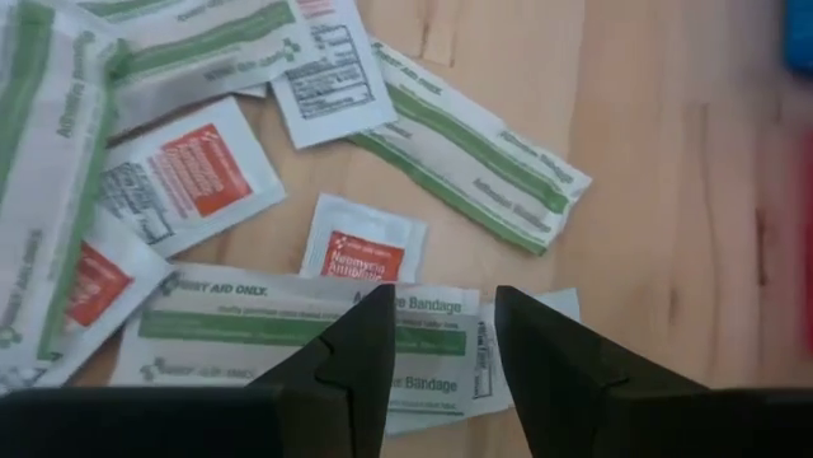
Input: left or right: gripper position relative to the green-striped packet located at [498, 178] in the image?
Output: left
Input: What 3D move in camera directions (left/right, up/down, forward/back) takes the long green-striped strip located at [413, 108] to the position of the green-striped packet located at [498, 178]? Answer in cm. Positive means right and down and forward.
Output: [+2.7, +2.2, +0.2]
